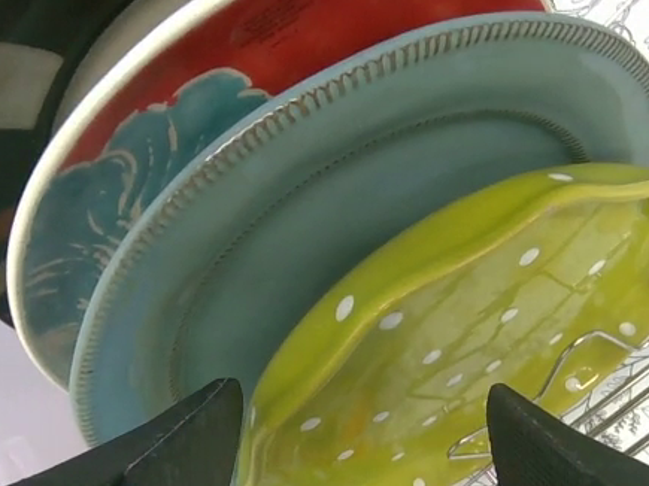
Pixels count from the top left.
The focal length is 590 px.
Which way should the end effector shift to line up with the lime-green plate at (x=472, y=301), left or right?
Right.

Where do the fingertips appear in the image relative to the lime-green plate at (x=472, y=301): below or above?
Below.

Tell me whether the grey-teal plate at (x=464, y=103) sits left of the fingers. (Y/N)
N.

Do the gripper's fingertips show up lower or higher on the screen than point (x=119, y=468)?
Higher.

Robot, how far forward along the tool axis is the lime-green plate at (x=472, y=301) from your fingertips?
About 1.7 in.

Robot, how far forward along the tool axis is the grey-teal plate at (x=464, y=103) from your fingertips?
About 2.3 in.

